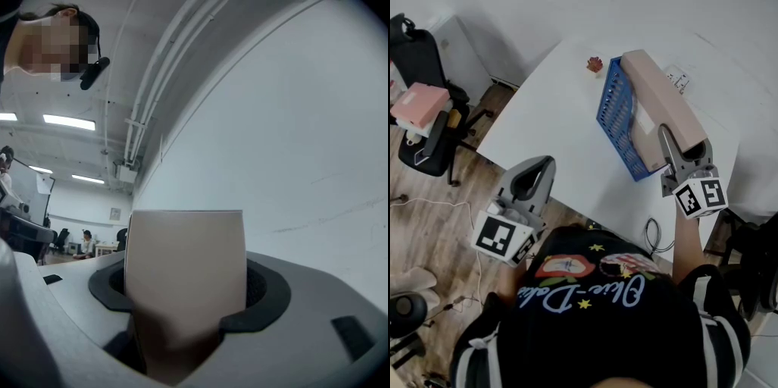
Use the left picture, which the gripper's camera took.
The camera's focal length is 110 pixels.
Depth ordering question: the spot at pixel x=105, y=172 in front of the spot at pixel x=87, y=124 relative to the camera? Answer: No
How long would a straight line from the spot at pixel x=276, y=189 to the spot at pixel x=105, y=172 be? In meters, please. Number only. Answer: 5.2
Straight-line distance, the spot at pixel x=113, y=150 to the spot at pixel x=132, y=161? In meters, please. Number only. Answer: 0.8
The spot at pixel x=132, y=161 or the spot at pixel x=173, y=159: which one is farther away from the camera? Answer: spot at pixel x=132, y=161
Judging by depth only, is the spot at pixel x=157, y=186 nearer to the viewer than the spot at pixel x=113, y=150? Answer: Yes
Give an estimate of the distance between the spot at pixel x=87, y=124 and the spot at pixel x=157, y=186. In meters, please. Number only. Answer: 1.8
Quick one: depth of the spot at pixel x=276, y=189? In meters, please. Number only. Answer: 0.4
